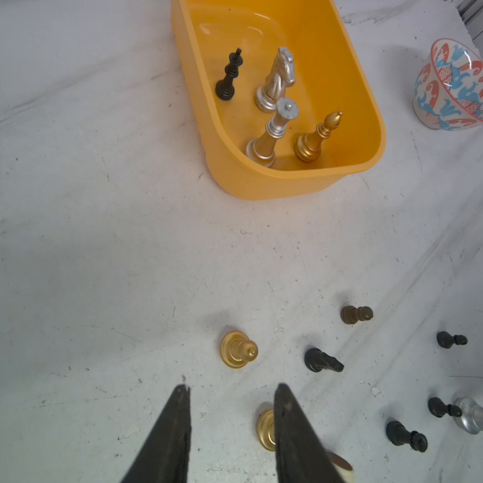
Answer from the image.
To point right at the black king at <228, 75>, I need to shift 0.2 cm right and 10.3 cm up.
Aligning the fingers with the silver knight at <275, 79>, as seen in the wrist camera, takes a vertical move of 10.1 cm up.
The lateral move that lines the hand up with the silver knight at <275, 79> is 4.8 cm right.
The boxed gold bishop at <314, 140> lies to the gripper's right.
The estimated depth of the boxed gold bishop at <314, 140> from the camera is 26.6 cm.
The forward offset of the silver knight at <275, 79> from the gripper's fingertips along the approach axis is 23.8 cm.
